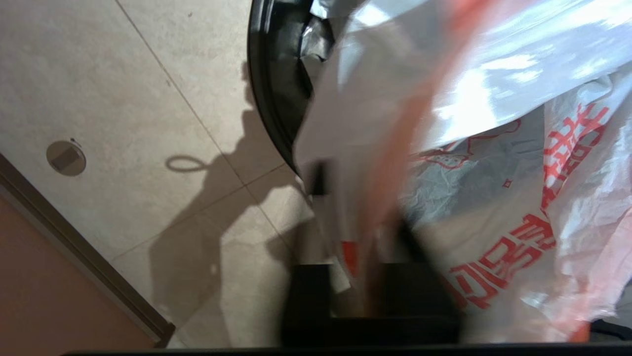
The spot at (x=71, y=197) appears at a camera distance of 0.537 m.
Of the spot at (x=95, y=253) and the spot at (x=144, y=113), the lower depth value goes to the spot at (x=144, y=113).
The direct distance between the spot at (x=217, y=143) and the spot at (x=71, y=197) works out to 0.269 m.
The depth of the spot at (x=233, y=325) is 0.644 m.
The spot at (x=249, y=217) lies at roughly 0.560 m from the camera.
The image puts the spot at (x=217, y=143) at a depth of 0.511 m.
The spot at (x=74, y=217) has a depth from the camera of 0.549 m.
